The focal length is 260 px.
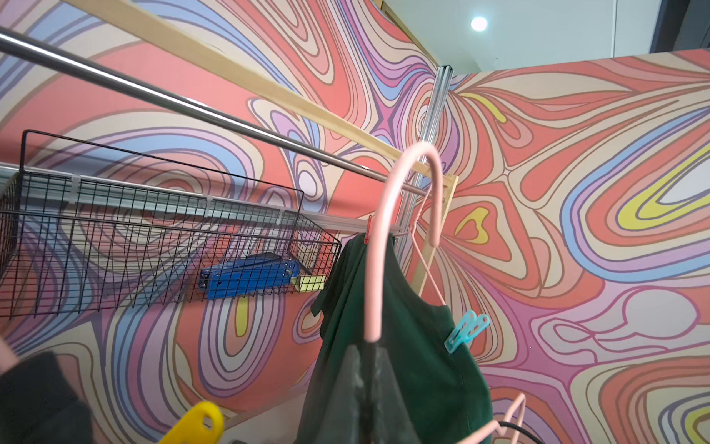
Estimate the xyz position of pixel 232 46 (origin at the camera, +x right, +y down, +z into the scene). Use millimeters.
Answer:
(-208, -279, 436)

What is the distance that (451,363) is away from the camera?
0.919 ft

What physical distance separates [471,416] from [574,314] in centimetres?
46.3

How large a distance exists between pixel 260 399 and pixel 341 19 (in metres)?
0.86

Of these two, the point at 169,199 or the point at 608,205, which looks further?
the point at 608,205

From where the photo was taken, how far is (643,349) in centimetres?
47.1

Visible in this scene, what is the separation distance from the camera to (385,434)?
59 millimetres

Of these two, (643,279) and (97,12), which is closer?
(97,12)

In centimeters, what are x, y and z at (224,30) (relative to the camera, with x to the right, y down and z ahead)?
(-21.5, -29.5, 42.3)

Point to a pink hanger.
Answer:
(374, 308)

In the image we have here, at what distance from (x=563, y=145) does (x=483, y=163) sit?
174 mm

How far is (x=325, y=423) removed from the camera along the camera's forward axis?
0.06m

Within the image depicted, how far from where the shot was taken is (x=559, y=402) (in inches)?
21.67

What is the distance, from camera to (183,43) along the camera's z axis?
147 millimetres

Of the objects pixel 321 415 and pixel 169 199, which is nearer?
pixel 169 199

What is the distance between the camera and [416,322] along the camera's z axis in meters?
0.35

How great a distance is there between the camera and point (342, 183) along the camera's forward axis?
67.7 centimetres

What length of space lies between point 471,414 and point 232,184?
0.48 m
